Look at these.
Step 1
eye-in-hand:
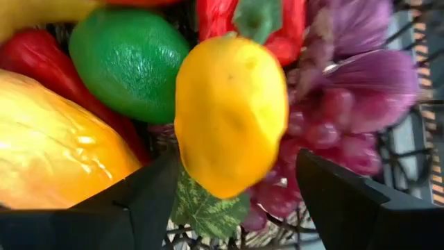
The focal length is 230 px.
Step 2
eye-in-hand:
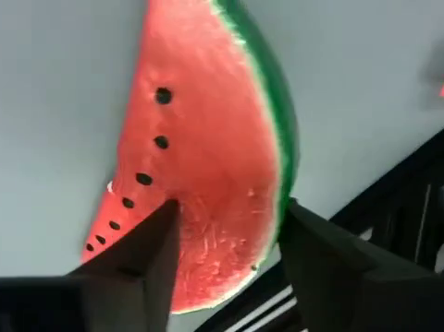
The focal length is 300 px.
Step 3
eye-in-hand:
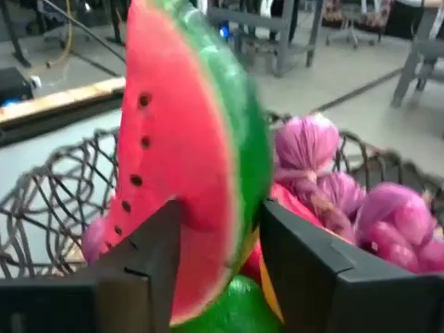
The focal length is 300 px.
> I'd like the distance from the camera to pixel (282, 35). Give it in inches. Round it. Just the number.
119
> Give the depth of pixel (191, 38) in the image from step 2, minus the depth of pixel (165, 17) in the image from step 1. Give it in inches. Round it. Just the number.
-2
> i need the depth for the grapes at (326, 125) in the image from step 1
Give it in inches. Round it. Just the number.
5
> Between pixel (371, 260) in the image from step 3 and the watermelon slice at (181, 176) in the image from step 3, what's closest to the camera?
pixel (371, 260) in the image from step 3
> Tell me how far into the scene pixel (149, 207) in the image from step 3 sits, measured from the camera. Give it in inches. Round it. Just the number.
4
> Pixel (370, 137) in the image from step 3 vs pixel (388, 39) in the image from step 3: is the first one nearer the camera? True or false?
true
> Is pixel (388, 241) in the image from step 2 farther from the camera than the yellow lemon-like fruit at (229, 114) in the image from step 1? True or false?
true
